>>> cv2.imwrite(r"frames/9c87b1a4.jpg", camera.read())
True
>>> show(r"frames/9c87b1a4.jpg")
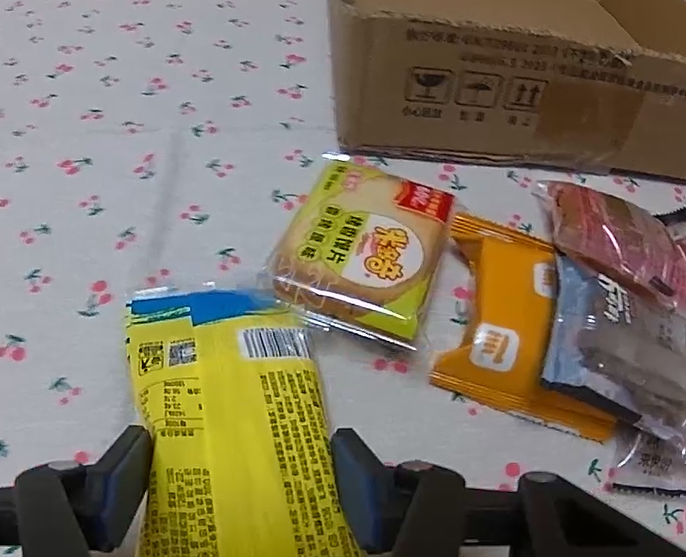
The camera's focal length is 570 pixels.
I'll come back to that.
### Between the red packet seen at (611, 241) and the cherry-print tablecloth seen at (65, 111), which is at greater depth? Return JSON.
{"answer": "cherry-print tablecloth"}

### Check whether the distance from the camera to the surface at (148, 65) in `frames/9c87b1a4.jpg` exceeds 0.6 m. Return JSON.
{"answer": false}

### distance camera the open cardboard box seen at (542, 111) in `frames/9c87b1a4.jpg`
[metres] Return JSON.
{"answer_m": 0.262}

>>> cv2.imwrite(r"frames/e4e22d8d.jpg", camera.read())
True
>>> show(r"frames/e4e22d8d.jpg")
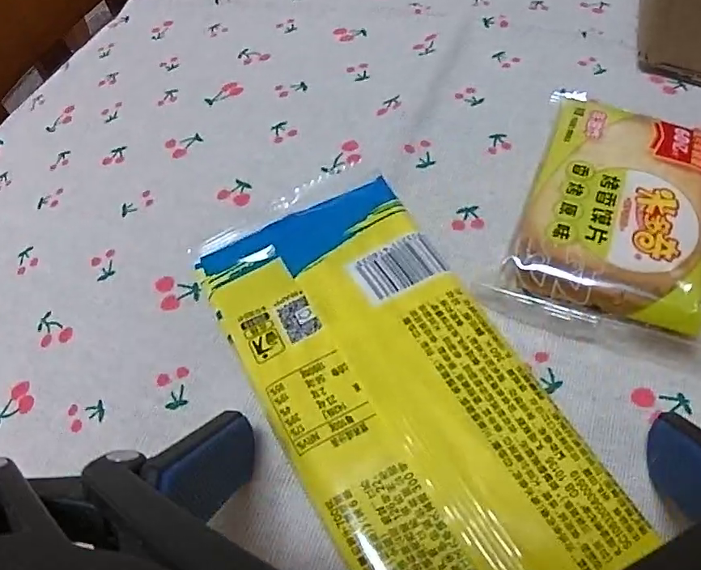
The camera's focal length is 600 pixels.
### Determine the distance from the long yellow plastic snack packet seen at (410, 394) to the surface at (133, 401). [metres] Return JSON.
{"answer_m": 0.082}

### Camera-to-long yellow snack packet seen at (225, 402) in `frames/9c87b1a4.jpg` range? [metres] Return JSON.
{"answer_m": 0.155}

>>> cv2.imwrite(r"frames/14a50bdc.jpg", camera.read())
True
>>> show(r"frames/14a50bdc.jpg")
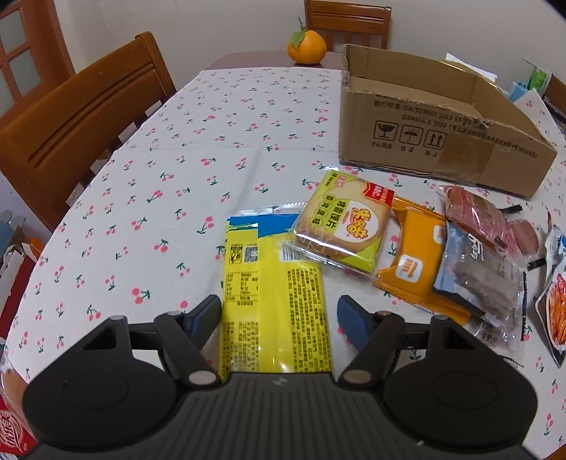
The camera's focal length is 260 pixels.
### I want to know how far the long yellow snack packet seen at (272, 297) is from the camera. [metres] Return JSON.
{"answer_m": 0.152}

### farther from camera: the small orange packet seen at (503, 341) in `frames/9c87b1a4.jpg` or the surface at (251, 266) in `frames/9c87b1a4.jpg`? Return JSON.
{"answer": "surface at (251, 266) in `frames/9c87b1a4.jpg`"}

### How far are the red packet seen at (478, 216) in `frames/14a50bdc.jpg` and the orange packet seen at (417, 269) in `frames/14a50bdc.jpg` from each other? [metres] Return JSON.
{"answer_m": 0.061}

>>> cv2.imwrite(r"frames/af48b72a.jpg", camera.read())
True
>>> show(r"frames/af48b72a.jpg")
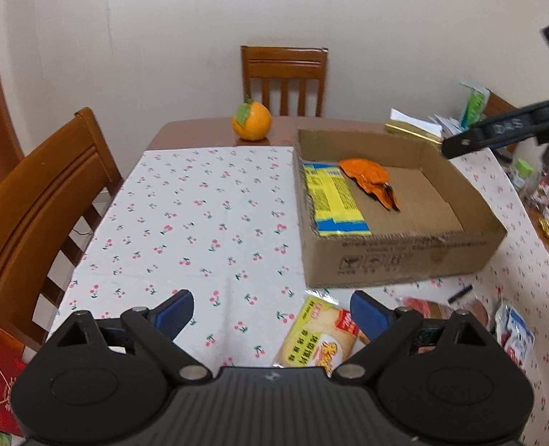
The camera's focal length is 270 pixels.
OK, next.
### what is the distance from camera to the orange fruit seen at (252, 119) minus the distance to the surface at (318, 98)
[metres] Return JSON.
{"answer_m": -0.648}

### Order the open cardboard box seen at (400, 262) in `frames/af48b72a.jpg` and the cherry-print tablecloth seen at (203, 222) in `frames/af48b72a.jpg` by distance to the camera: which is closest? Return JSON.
{"answer": "open cardboard box"}

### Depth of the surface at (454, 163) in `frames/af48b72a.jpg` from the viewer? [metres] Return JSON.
{"answer_m": 0.510}

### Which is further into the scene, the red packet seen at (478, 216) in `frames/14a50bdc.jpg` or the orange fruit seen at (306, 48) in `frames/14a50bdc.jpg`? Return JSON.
{"answer": "orange fruit"}

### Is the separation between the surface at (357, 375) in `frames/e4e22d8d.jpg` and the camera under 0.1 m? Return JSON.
{"answer": false}

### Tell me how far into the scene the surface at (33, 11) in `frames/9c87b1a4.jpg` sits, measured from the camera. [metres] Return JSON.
{"answer_m": 0.378}

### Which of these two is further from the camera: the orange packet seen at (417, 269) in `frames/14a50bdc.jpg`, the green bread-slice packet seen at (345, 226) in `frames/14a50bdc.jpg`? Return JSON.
{"answer": "green bread-slice packet"}

